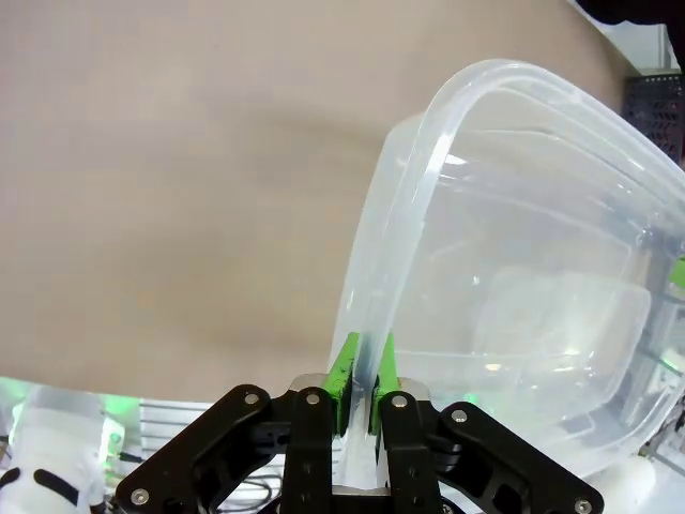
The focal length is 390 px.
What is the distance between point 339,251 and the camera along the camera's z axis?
1.236 ft

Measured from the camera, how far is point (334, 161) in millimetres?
350

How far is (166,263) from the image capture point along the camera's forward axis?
0.319m

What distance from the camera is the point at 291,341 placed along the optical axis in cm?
38.5

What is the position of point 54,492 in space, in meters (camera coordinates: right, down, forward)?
(-0.302, 0.240, 0.271)

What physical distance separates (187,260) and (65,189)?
13.0cm

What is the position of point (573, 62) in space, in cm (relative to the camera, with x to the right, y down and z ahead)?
(32.2, -28.0, 42.4)

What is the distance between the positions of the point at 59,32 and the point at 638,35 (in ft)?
2.433

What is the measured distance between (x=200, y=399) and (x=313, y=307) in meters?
0.153

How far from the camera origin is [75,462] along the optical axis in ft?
1.098

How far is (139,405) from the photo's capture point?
47.5 centimetres

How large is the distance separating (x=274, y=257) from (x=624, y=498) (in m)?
0.670

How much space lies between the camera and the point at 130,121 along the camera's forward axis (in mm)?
275

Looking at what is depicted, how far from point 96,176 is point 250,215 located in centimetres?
14.3

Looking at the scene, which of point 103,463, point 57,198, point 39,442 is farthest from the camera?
point 103,463

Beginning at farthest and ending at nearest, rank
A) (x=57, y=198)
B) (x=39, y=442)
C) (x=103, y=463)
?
1. (x=103, y=463)
2. (x=39, y=442)
3. (x=57, y=198)

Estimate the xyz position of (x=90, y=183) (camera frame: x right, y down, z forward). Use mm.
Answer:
(-213, -67, 276)

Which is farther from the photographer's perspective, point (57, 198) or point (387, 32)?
point (387, 32)

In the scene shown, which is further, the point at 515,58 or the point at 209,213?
the point at 515,58

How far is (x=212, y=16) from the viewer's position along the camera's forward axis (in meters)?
0.273

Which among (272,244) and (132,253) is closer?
(132,253)

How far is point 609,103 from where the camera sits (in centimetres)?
47.1

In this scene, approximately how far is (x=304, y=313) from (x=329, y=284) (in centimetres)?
3.8
